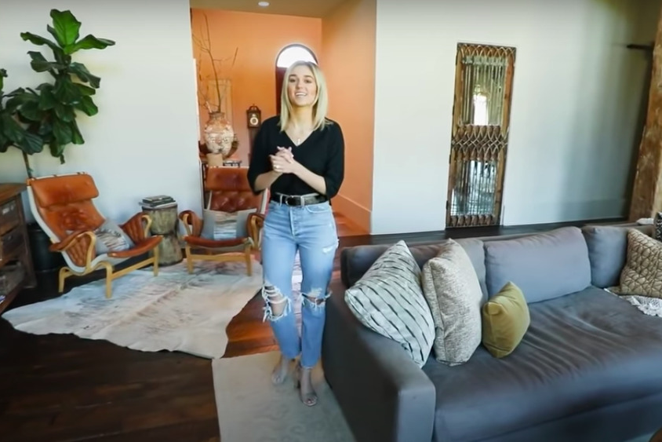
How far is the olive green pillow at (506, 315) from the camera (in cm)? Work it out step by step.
Edge pixels: (506, 283), (506, 356)
True span: about 29.3 cm
Span in the image = 356 - 283 = 73 px
Focal length: about 420 px
Distance from the camera = focal length * true span / span in the image = 420 * 29.3 / 73 = 168.6 cm
